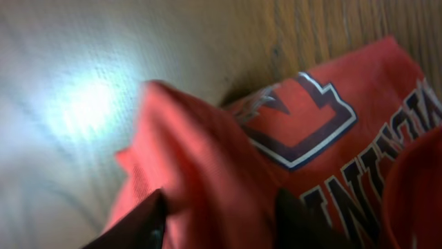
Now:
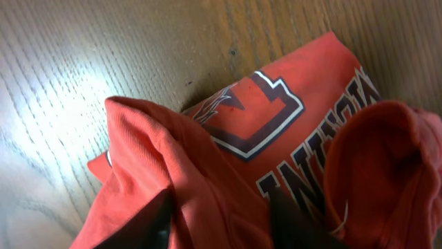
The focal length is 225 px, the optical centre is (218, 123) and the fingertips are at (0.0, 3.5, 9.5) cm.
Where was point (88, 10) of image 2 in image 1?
out of view
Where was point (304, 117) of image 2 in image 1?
[357, 129]
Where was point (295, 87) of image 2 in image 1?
[347, 95]
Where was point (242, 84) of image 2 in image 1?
[286, 86]
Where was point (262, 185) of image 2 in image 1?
[306, 199]
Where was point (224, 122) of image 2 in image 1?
[266, 126]
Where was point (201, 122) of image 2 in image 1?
[240, 123]
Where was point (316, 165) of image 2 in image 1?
[369, 185]
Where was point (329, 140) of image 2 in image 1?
[385, 158]
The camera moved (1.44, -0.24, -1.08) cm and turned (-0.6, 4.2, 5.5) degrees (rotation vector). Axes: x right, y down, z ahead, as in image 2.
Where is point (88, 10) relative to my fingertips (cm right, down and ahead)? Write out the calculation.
In image 1: out of view, so can't triangulate
Depth by eye ≈ 17.3 cm
Right of the camera ≈ -10.2 cm
Down from the camera ≈ -8.8 cm
From the fingertips = (right, down, depth) - fingertips = (-10.2, -8.8, 17.3) - (0.0, 3.5, 9.5) = (-10.2, -12.3, 7.8) cm
Between the fingers? no
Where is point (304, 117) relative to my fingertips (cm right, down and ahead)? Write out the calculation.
In image 1: (357, 129)
Lens distortion: small
With the camera's turn undone = (357, 129) rotated by (0.6, -4.2, -5.5) degrees = (335, 114)
Disparity in x = 335 - 304 = 31 px
Pixels from centre = 335 - 218 = 117 px
Depth = (focal length · move right - pixels from centre · move ahead) / disparity = (225 · 1.44 - 117 · (-1.08)) / 31 = (324 - (-126.36)) / 31 = 450.36 / 31 = 14.5 cm
Right of the camera = (x - centre x) · depth / focal length = (304 - 218) · 14.5 / 225 = 5.5 cm
Down from the camera = (y - centre y) · depth / focal length = (117 - 123) · 14.5 / 225 = -0.4 cm
From the fingertips = (right, down, depth) - fingertips = (5.5, -0.4, 14.5) - (0.0, 3.5, 9.5) = (5.5, -3.9, 5.0) cm
Between the fingers? no
